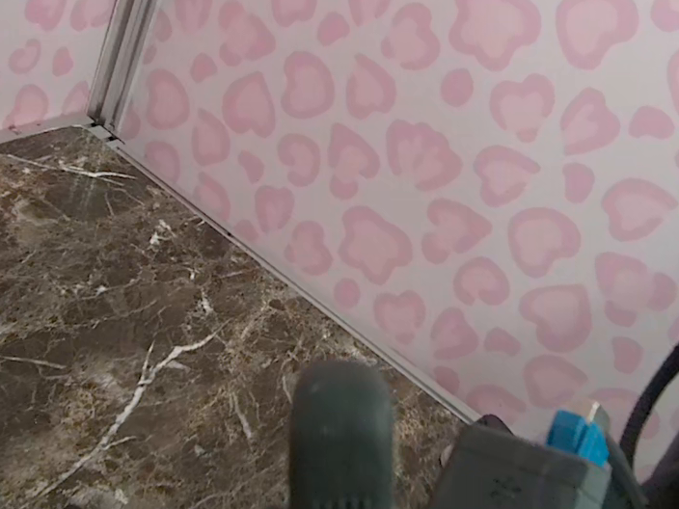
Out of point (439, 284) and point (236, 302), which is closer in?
Point (236, 302).

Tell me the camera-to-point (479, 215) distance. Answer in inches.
27.3 inches.

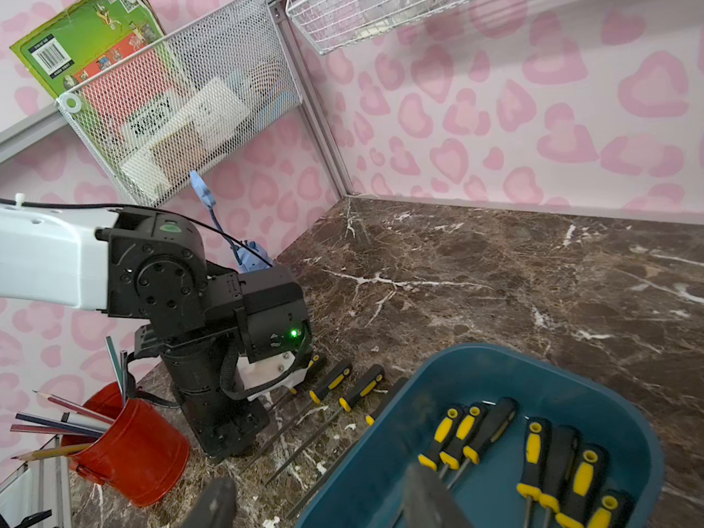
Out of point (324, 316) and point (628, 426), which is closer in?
Point (628, 426).

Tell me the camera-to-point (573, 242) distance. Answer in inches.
19.1 inches.

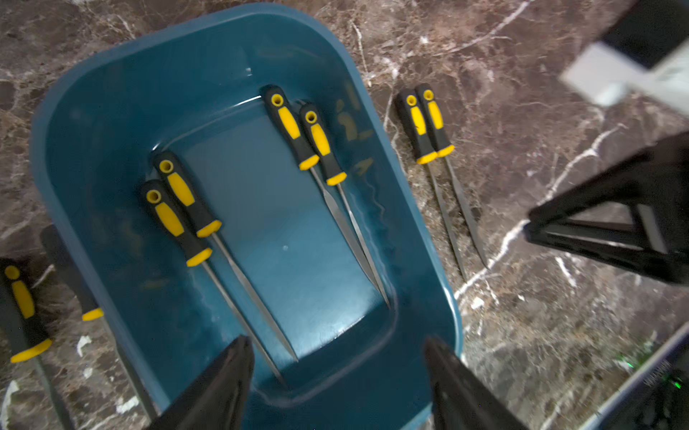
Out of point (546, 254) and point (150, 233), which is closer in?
Point (150, 233).

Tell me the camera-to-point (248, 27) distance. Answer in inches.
5.3 inches.

